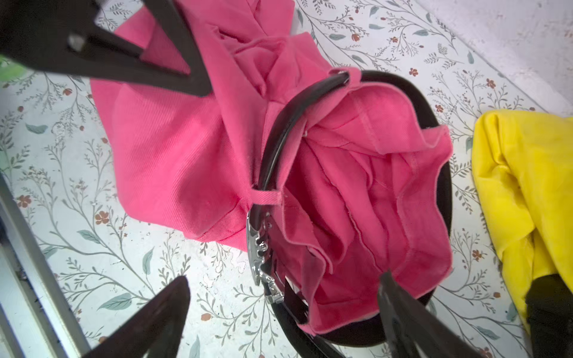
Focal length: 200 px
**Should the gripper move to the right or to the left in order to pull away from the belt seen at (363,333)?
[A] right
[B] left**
B

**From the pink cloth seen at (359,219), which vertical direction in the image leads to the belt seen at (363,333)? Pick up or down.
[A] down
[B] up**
A

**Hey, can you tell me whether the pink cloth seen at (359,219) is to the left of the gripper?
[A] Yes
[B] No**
B

